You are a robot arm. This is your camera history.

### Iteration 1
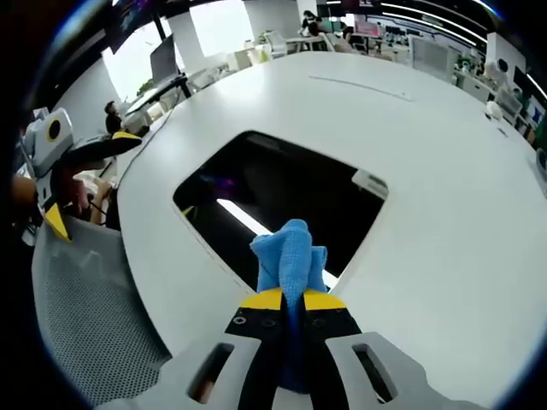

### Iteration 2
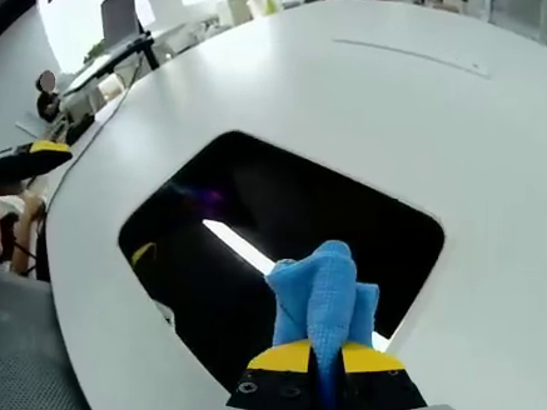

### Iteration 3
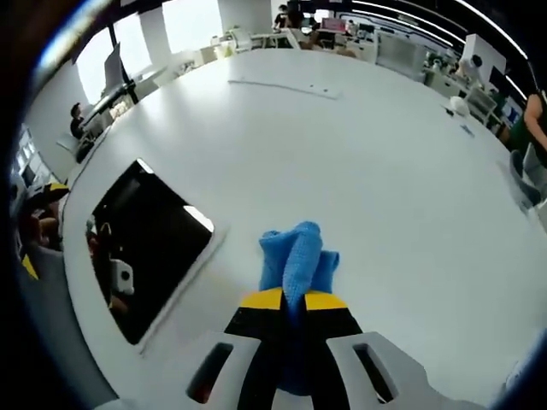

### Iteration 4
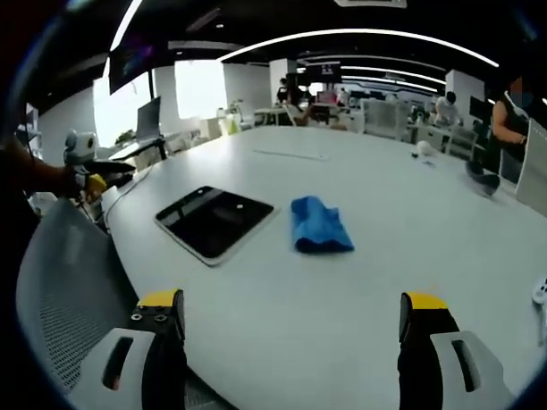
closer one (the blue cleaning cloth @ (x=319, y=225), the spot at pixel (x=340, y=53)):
The blue cleaning cloth @ (x=319, y=225)
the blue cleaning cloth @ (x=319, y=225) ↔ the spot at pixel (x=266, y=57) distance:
719.3 centimeters
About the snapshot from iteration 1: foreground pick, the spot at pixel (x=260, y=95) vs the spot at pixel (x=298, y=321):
The spot at pixel (x=298, y=321)
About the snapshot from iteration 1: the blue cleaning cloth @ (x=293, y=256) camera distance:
10.8 centimeters
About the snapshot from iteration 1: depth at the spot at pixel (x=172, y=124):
41.3 centimeters
